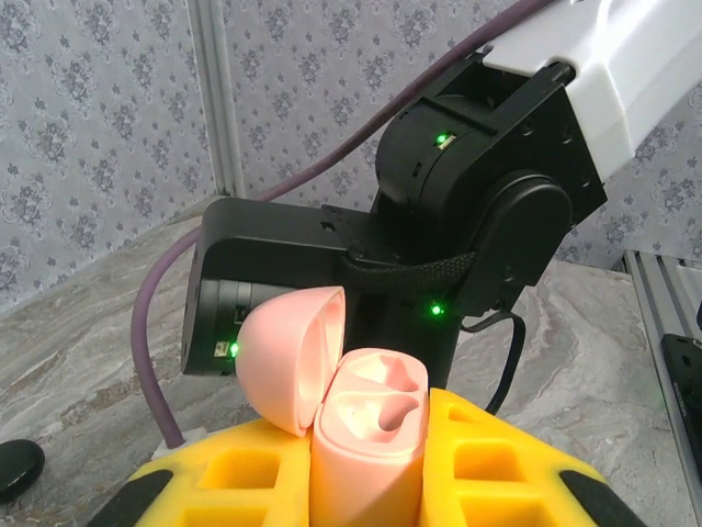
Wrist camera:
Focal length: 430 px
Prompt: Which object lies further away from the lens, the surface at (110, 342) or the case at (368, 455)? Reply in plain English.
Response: The surface at (110, 342) is further.

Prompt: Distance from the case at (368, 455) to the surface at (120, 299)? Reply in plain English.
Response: Looks like 21.9 inches.

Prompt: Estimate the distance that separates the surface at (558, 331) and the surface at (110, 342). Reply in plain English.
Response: Best guess: 20.1 inches.

